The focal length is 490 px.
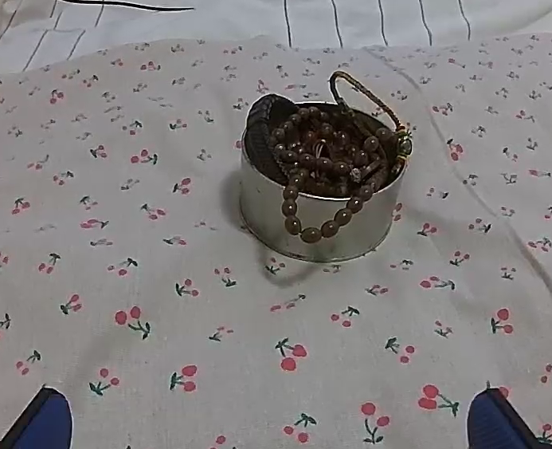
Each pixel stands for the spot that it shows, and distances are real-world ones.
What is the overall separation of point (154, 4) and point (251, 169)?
398 mm

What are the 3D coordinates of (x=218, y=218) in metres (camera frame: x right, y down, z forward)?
(-0.035, -0.004, 0.303)

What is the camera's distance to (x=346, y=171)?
267 millimetres

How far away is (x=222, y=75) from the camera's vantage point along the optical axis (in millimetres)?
420

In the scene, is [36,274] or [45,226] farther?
[45,226]

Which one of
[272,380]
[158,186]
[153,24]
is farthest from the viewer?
[153,24]

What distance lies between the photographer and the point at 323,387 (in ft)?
0.640

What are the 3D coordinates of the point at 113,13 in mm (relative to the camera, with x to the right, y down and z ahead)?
(-195, -258, 537)

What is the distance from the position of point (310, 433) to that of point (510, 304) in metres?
0.128

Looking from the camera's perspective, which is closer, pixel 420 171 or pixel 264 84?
pixel 420 171

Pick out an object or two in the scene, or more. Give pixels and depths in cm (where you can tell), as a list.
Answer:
- cherry-print cloth (111, 344): 20.6 cm
- round metal tin (365, 228)
- black cable (98, 2)

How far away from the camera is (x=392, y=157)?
0.927 feet

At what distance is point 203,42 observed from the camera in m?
0.464

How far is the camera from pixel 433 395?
7.65 inches

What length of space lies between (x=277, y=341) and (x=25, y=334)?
4.68 inches

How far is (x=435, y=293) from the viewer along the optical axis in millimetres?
243

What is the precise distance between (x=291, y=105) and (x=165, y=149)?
0.310 feet

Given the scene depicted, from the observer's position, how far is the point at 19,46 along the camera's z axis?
0.501m
